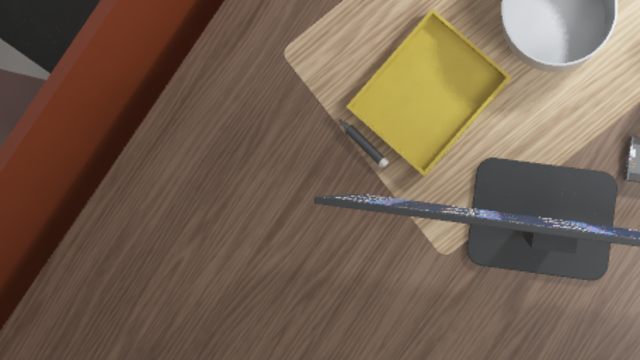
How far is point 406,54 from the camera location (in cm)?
137.5

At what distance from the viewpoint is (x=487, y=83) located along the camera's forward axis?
135.1 cm

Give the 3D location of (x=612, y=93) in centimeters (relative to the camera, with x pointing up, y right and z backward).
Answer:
(13.4, 45.6, -131.8)

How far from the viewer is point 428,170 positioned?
1.342 metres

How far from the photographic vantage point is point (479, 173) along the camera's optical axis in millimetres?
1346

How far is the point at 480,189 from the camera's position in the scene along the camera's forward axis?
134.5 cm

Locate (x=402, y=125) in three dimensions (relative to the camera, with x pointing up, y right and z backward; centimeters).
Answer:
(8.6, 13.0, -137.6)

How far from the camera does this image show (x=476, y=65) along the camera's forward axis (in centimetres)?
135.5

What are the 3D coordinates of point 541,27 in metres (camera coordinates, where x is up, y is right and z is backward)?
(0.239, 0.346, -1.335)

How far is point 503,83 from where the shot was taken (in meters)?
1.322

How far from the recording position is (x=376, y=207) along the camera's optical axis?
943mm

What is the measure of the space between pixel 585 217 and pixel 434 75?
1.066ft

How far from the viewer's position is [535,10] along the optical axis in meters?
1.337
